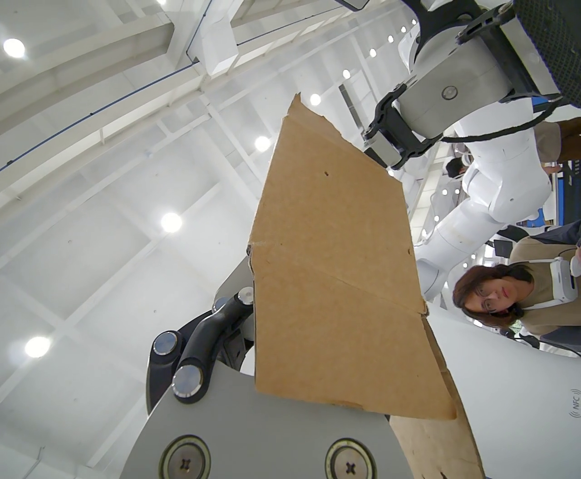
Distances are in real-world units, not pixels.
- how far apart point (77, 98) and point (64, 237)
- 7.9 ft
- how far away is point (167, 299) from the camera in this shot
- 14.4 ft
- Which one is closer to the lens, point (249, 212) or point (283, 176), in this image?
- point (283, 176)
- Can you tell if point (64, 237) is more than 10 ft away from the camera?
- yes
